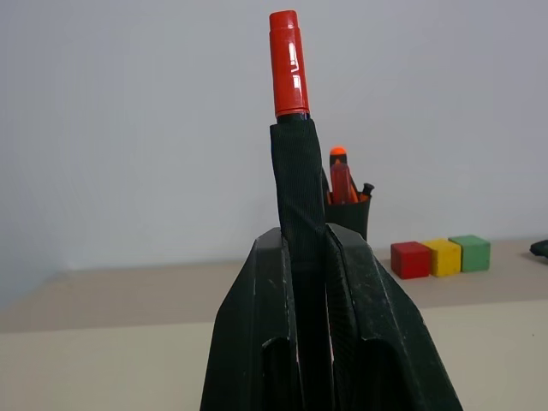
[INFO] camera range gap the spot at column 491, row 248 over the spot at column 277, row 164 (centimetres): 42.3
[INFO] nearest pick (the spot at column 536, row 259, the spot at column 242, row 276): spot at column 242, row 276
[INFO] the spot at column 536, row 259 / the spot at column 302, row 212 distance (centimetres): 53.2
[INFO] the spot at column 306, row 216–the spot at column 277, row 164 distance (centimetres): 1.7
